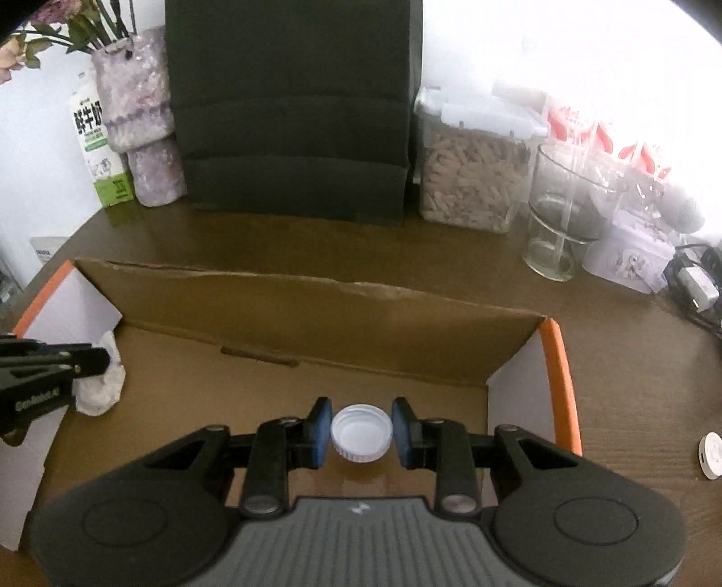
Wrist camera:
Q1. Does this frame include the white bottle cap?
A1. yes

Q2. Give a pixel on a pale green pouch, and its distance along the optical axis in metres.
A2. The camera can't see the pale green pouch from here.

